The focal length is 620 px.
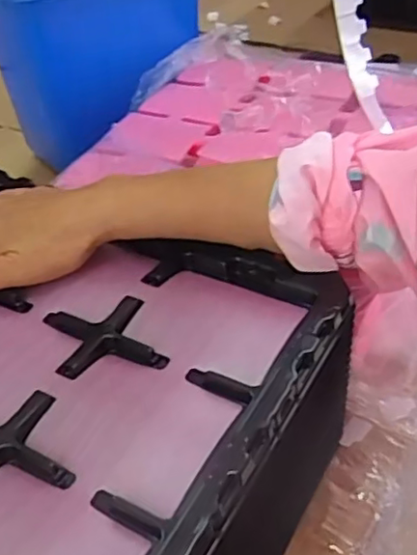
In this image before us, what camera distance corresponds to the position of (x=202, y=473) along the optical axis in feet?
0.947

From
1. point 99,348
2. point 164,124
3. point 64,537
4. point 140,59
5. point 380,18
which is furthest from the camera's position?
point 380,18

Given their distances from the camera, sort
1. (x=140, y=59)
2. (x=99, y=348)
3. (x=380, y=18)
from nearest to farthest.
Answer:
(x=99, y=348), (x=140, y=59), (x=380, y=18)

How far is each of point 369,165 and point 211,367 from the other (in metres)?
0.145

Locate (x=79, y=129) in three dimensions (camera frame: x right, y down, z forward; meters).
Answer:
(-0.166, -0.190, 0.804)

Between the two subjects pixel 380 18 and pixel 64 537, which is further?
pixel 380 18

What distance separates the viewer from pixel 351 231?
13.97 inches

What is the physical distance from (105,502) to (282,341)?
0.128m

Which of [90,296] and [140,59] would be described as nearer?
[90,296]

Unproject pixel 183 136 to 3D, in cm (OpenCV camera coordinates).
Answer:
(-2.2, -13.1, 57.6)

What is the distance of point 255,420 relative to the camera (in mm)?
308

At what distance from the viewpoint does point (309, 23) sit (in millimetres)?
1089

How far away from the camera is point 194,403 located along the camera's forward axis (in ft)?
1.054

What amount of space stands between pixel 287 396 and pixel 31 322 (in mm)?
167

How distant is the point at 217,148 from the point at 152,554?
14.79 inches

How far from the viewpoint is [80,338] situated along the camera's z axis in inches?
14.24

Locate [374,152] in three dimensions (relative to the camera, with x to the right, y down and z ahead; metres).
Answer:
(0.097, -0.073, 0.359)

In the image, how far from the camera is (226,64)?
2.217 feet

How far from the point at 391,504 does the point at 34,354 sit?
26.0 cm

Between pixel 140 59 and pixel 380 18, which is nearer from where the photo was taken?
pixel 140 59

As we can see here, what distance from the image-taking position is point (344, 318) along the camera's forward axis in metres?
0.357

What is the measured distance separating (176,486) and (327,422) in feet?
0.633

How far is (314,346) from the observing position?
339 millimetres
